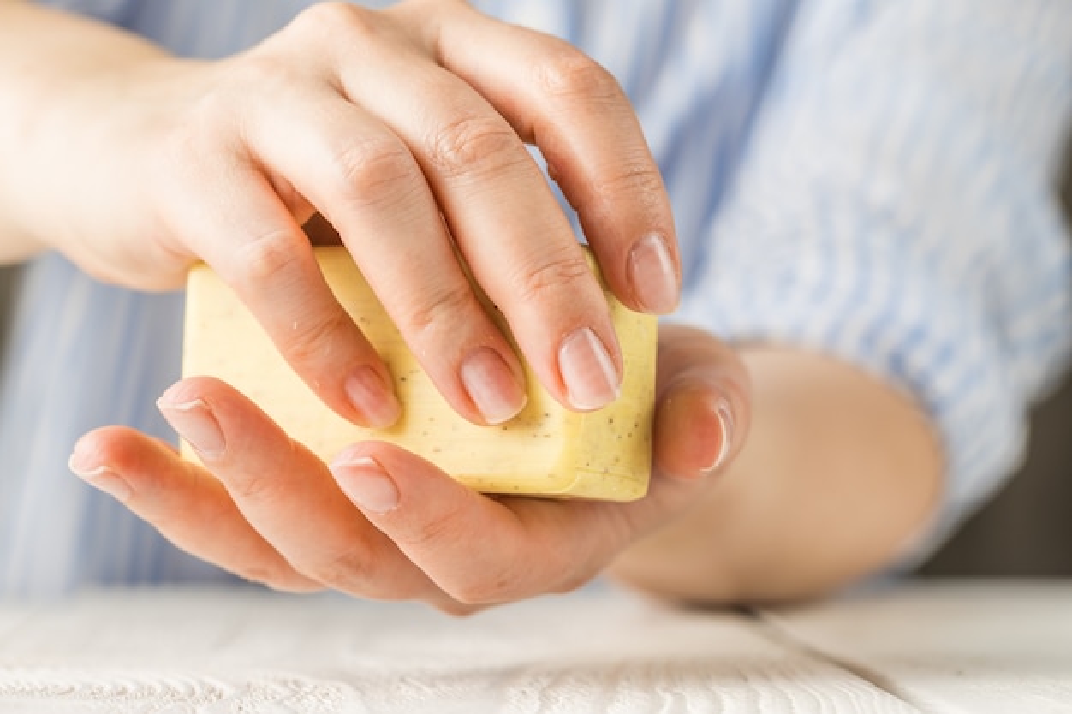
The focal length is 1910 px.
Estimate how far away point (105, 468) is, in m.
0.316
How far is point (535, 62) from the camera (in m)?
0.320
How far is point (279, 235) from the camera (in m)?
0.313
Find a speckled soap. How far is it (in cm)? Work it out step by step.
Position in the image: (427, 415)
Edge pixels: (187, 336), (649, 452)
Size in the image = sqrt((649 - 187)^2 + (452 - 336)^2) = 476 px
Real size ≈ 8.3 cm
Distance = focal length * real size / size in the image = 1910 * 8.3 / 476 = 33.3 cm
